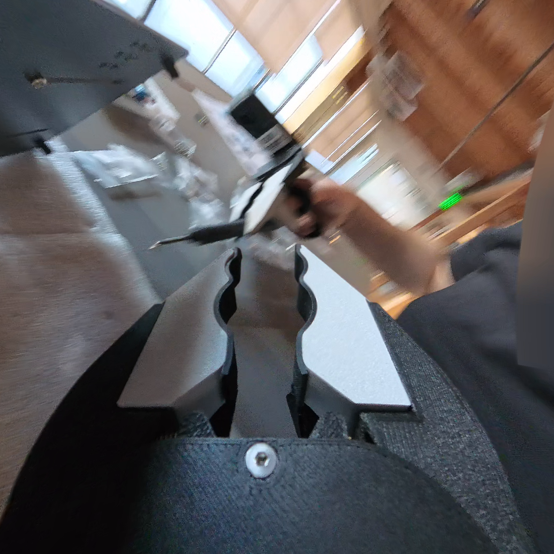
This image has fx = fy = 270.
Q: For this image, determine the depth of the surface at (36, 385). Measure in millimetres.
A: 114 mm
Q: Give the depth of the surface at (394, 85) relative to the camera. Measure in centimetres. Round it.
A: 487 cm
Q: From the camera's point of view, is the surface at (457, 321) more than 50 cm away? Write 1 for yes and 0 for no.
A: 0
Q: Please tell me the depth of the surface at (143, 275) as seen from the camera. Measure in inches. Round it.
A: 7 in
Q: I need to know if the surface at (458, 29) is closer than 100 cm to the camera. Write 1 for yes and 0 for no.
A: 0
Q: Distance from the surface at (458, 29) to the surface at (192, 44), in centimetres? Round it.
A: 359 cm
